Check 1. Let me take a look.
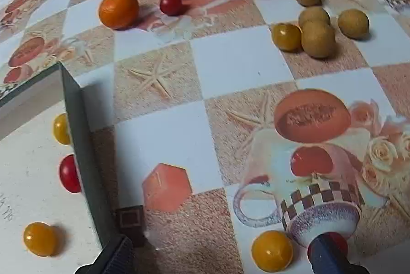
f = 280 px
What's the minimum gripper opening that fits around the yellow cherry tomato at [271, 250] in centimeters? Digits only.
2.2
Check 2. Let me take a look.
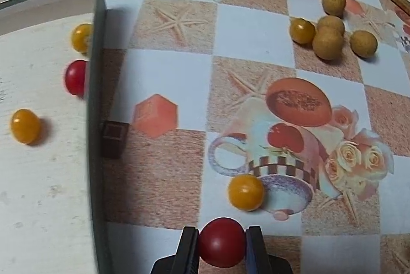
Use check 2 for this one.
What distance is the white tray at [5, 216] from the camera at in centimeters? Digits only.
14.0
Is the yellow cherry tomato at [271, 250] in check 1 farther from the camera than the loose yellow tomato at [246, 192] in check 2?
no
